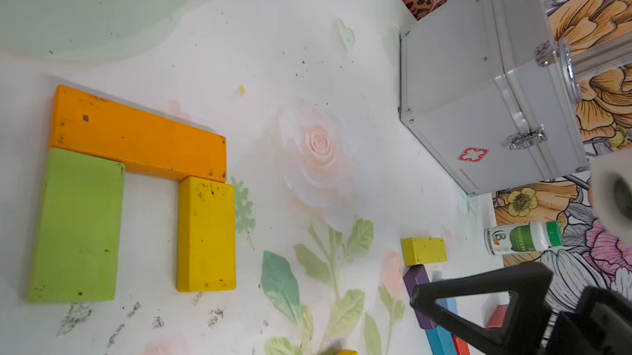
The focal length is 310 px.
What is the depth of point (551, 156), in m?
0.438
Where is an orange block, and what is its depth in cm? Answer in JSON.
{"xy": [138, 139], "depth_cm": 15.9}
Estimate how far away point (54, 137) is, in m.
0.135
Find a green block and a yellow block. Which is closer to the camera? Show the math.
Green block: pixel (74, 226), depth ≈ 13.4 cm
Yellow block: pixel (205, 233), depth ≈ 17.4 cm
Comparison: 13.4 < 17.4
Answer: green block
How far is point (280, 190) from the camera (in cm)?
24.0
